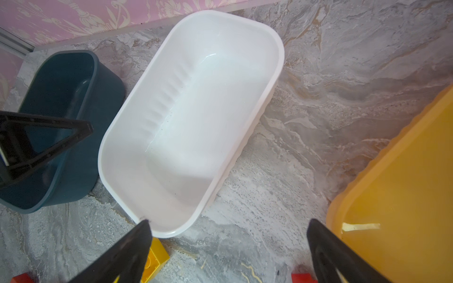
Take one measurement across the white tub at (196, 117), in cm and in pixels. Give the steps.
Real size ≈ 24.5 cm
Edge pixels: (129, 216), (246, 18)
Apparent size = sqrt((246 - 129)^2 + (216 - 18)^2) = 230 px
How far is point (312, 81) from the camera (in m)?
0.213
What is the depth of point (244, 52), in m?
0.227
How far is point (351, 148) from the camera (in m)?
0.182
